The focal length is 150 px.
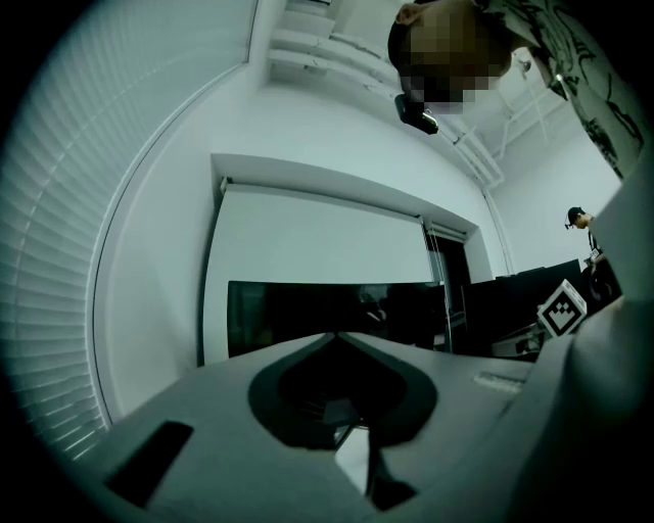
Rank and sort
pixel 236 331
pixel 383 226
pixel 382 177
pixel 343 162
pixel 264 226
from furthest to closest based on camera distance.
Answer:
pixel 383 226 > pixel 382 177 > pixel 343 162 > pixel 264 226 > pixel 236 331

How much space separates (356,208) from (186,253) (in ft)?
2.743

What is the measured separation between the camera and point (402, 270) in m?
0.846

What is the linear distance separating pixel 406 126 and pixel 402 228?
138.3 cm

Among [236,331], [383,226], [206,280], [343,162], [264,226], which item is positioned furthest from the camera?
[383,226]

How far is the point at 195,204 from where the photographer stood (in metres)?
0.476

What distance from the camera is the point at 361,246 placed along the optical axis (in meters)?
0.788

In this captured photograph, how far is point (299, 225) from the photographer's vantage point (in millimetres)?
702

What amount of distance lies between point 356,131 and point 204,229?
110.1 centimetres

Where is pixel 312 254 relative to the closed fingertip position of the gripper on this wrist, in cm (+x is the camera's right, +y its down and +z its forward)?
(-8.9, -7.8, 57.4)

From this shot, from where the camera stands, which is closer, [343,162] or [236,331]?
[236,331]

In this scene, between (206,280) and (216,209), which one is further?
(216,209)

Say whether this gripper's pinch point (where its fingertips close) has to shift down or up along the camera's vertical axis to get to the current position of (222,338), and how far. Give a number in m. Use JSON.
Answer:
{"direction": "down", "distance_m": 0.239}

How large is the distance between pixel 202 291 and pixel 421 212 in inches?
55.78

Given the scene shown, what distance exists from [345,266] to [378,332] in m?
0.415

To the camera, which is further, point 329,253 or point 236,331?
point 329,253

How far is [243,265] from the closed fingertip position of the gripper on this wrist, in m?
0.583

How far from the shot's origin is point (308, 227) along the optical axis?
2.343ft

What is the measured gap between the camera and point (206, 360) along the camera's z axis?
42.2cm

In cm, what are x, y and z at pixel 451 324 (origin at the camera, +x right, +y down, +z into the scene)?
(110.0, 58.6, 113.5)

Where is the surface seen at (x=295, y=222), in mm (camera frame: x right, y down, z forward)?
(-161, -178, 699)

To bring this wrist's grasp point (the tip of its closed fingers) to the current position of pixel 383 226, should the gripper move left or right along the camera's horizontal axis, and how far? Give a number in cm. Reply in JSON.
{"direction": "right", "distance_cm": 31.3}

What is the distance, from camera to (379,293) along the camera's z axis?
1.176ft

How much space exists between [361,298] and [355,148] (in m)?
0.879

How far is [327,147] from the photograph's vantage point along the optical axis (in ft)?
2.333

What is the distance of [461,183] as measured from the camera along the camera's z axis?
55.11 inches

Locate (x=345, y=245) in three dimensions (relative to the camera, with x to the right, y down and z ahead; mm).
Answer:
(77, -72, 757)
